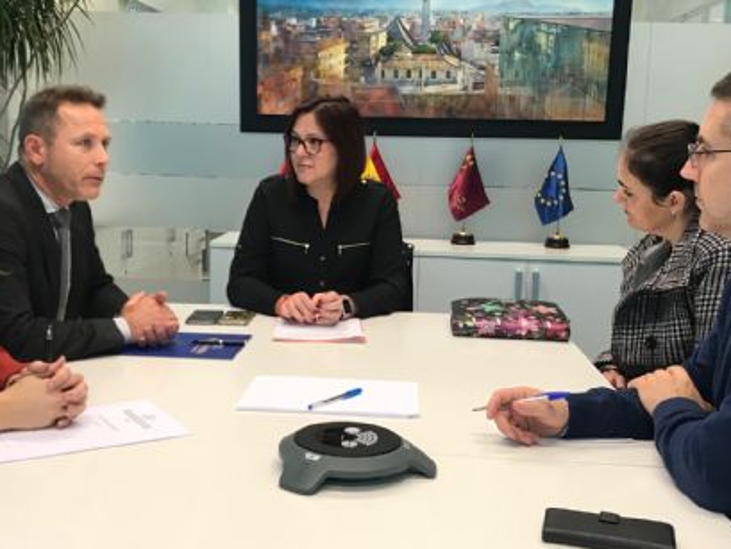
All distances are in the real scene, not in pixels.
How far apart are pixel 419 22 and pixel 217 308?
8.72 ft

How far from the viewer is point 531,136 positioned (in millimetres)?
4851

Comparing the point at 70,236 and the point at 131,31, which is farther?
the point at 131,31

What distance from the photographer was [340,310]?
2.49m

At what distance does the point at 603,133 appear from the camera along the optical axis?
15.7 ft

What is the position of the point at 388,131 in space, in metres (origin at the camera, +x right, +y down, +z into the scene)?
(0.13, -0.82, 4.87)

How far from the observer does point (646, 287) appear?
223 centimetres

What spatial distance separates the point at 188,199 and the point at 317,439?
3845 mm

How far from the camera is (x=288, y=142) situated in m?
2.94

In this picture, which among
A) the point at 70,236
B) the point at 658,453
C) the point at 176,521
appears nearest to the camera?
the point at 176,521

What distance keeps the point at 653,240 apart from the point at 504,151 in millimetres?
2489

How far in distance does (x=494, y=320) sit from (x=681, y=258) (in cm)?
54

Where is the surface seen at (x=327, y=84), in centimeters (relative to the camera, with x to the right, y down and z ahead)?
(-22, -108, 486)

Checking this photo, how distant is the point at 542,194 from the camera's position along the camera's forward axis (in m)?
4.74

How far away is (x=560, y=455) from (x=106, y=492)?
2.55 feet

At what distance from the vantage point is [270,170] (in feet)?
16.3

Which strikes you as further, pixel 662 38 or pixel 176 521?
pixel 662 38

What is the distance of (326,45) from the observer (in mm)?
4822

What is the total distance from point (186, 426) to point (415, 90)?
3.56 metres

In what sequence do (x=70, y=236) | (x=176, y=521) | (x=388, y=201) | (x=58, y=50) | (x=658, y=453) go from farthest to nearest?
(x=58, y=50)
(x=388, y=201)
(x=70, y=236)
(x=658, y=453)
(x=176, y=521)

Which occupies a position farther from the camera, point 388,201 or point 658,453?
point 388,201

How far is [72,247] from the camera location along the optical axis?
7.93ft

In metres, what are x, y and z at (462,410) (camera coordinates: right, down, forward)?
(0.20, 0.28, 1.75)
